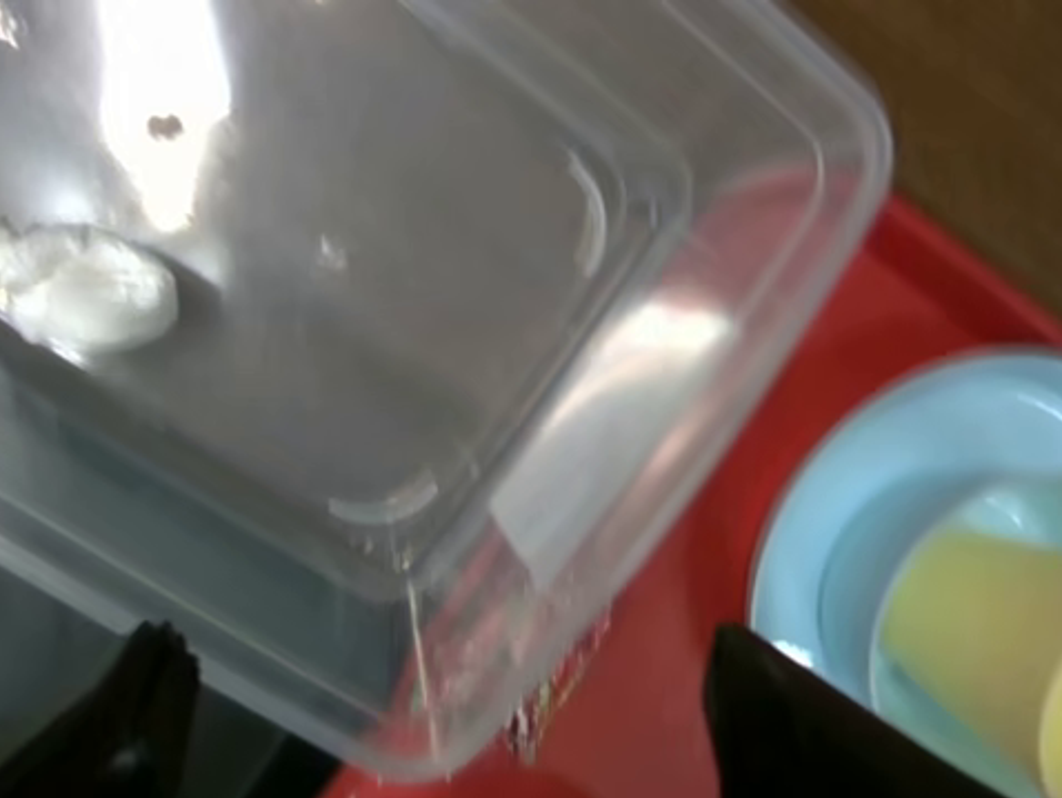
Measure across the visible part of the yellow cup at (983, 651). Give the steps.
Physical size ≈ 5.8 cm
Opposite edges: (949, 708), (1045, 550)
Size in the image = √((1045 − 949)² + (708 − 550)²) = 185 px
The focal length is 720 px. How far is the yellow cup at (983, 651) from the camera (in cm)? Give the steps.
Depth = focal length × physical size ÷ size in the image = 720 × 5.8 ÷ 185 = 22.6 cm
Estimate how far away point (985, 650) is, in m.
0.212
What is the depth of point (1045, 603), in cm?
20.4
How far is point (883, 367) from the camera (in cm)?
26.8
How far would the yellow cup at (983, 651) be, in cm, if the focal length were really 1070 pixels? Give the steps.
Depth = focal length × physical size ÷ size in the image = 1070 × 5.8 ÷ 185 = 33.5 cm
